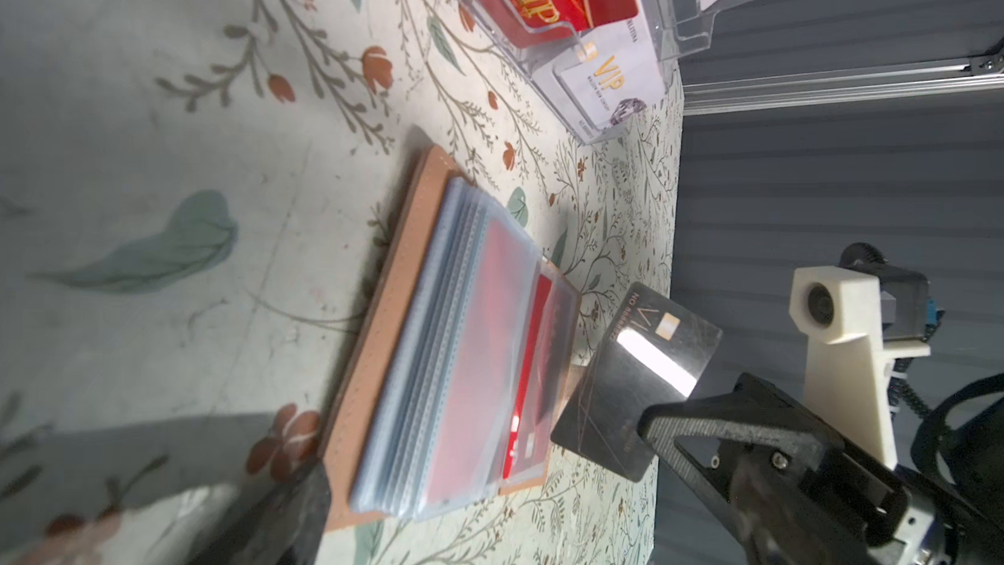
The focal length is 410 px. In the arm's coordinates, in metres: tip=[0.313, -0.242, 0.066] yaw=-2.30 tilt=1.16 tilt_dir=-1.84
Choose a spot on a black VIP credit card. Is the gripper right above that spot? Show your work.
Black VIP credit card: pixel (659, 343)
Spot straight below the gripper: (375, 439)
Gap right in the picture ≈ 0.124 m
Gap up in the picture ≈ 0.002 m
Picture right, in the arm's axes = (cos(yaw), sin(yaw)) = (cos(-2.30), sin(-2.30)) = (-0.666, -0.746)
Picture up, in the arm's axes = (-sin(yaw), cos(yaw)) = (0.746, -0.666)
Move = gap right × picture right + gap up × picture up = 0.124 × (-0.666, -0.746) + 0.002 × (0.746, -0.666) = (-0.081, -0.094) m
Target = tip + move = (0.313, -0.242) + (-0.081, -0.094) = (0.232, -0.336) m
Distance to move = √((-0.081)² + (-0.094)²) = 0.124 m
Lined up (within 0.02 m)? 0.124 ≥ 0.02, so no
